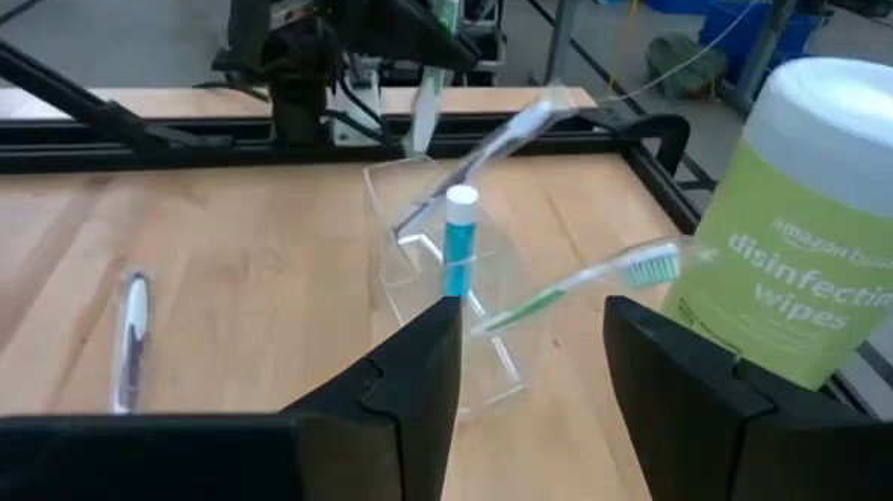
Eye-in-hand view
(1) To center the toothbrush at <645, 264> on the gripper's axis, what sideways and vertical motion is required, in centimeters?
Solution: You'd move 6.1 cm right and 3.5 cm down.
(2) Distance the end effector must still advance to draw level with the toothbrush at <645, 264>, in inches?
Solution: Estimated 4.1 in.
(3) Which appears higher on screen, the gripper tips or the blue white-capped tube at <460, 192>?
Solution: In the image, the blue white-capped tube at <460, 192> appears higher than the gripper tips.
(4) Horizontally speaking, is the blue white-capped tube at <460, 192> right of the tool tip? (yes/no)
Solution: No.
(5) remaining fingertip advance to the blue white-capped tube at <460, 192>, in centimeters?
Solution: Roughly 22.5 cm ahead of the tips.
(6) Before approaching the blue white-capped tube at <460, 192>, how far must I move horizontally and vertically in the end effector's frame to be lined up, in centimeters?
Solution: Go 2.7 cm left and 3.7 cm down.
